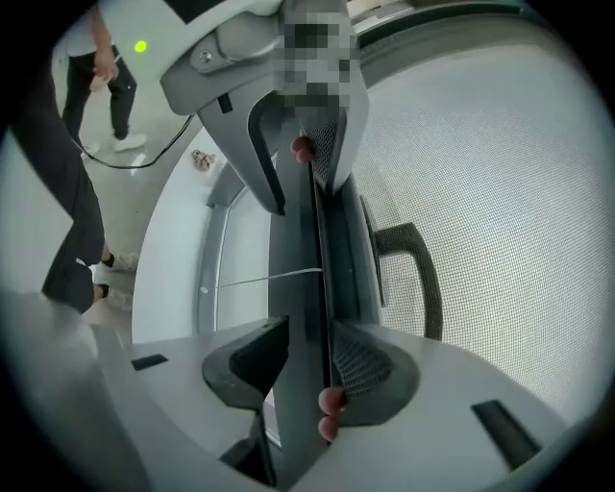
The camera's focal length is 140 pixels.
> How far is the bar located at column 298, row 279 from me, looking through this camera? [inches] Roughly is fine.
Maybe 5 in.
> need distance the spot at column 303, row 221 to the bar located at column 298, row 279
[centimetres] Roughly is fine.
Estimated: 5 cm.
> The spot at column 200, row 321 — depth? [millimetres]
Depth: 501 mm.
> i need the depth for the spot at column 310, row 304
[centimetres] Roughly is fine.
Somewhere near 11 cm.
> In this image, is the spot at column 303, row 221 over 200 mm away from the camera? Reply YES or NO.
NO
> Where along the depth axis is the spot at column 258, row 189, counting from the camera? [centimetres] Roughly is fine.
It's 10 cm away.
